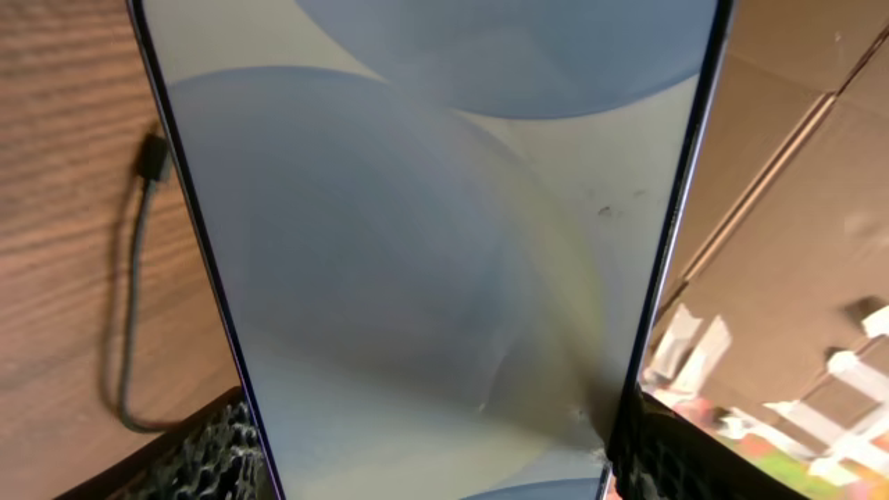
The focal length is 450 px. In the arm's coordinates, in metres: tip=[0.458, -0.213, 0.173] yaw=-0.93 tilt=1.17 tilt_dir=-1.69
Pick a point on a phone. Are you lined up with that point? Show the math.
Phone: at (436, 146)
Where the gripper would land if it went straight down: (441, 410)
Offset right in the image ≈ 0.027 m
Offset up in the image ≈ 0.047 m
Image right, in the arm's axes = (cos(yaw), sin(yaw)) = (cos(-0.93), sin(-0.93)) = (0.598, -0.802)
Image up, in the arm's axes = (-sin(yaw), cos(yaw)) = (0.802, 0.598)
Move = offset right * image right + offset up * image up = 0.027 * (0.598, -0.802) + 0.047 * (0.802, 0.598) = (0.054, 0.006) m
Target = tip + move = (0.458, -0.213) + (0.054, 0.006) = (0.512, -0.207) m
Distance to move = sqrt(0.054^2 + 0.006^2) = 0.054 m
Lined up (within 0.02 m)? 0.054 >= 0.02, so no
